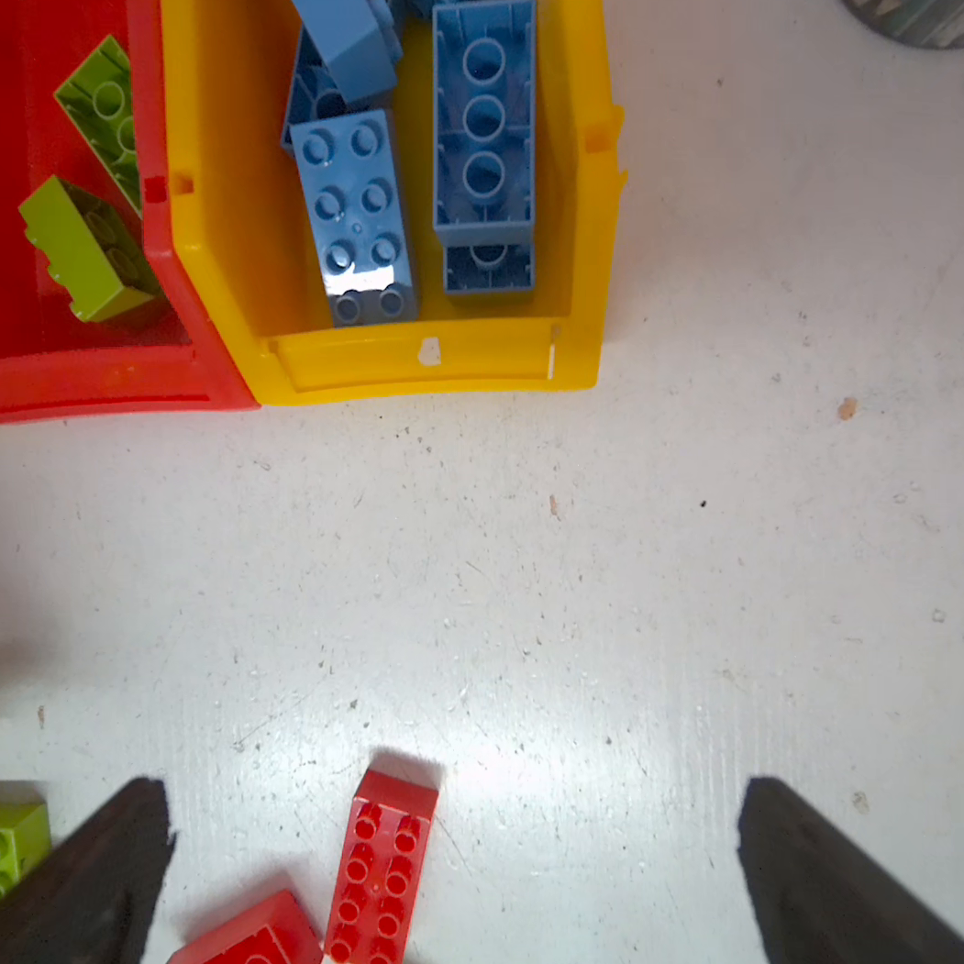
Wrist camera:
Input: Would the NumPy slice img[:, :img.shape[1] // 2] include the green lego at pixel (99, 266)?
A. no B. yes
Output: B
Input: If a gradient fades the image to black at its top edge, which of the lime green brick at pixel (7, 843) or the green lego at pixel (99, 266) would be dimmed more?
A. the lime green brick B. the green lego
Output: B
Input: Imagine arms parked at each side of the frame. Which arm, right or left, would need to stretch less to reach the green lego at pixel (99, 266)?
A. left B. right
Output: A
